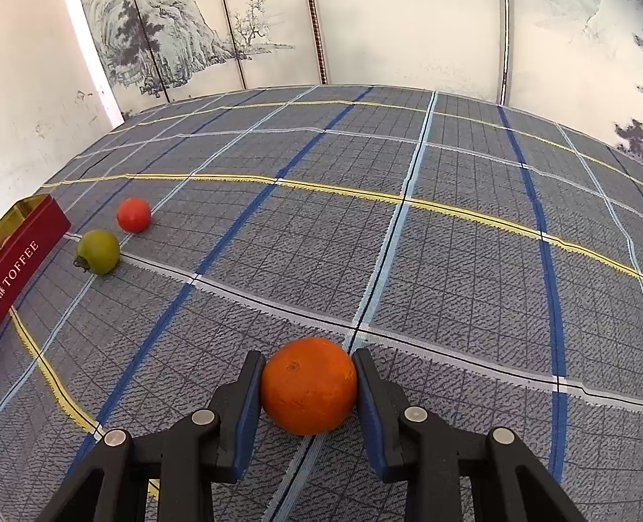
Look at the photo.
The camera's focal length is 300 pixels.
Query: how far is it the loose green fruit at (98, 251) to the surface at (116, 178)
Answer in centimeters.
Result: I get 21.9 centimeters.
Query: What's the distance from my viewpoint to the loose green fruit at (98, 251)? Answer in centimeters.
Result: Maybe 17.4 centimeters.
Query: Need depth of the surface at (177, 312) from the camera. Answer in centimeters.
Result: About 15.7 centimeters.
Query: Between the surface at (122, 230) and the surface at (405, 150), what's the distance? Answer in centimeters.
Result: approx 26.3 centimeters
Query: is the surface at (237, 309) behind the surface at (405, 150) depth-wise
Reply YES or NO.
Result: NO
